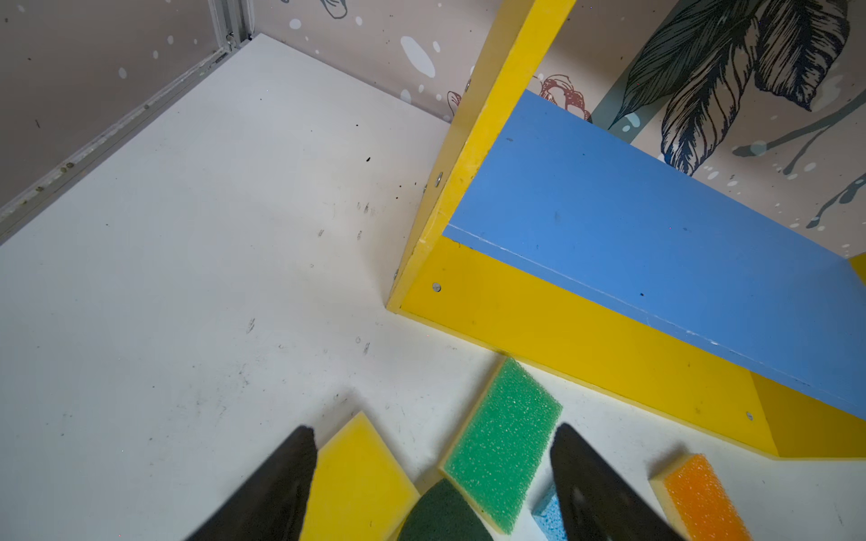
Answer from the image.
<question>need to line up on the green sponge at (x=491, y=460), how much each way
(in m)</question>
<answer>right by 0.052 / down by 0.160</answer>
<question>Does the scourer at (x=362, y=491) lie closer than 0.07 m to the tips of the claw?</question>
<answer>no</answer>
<question>Along the approach direction, how far is the green sponge at (x=491, y=460) past the fingertips? (in m)</question>
<answer>0.094</answer>
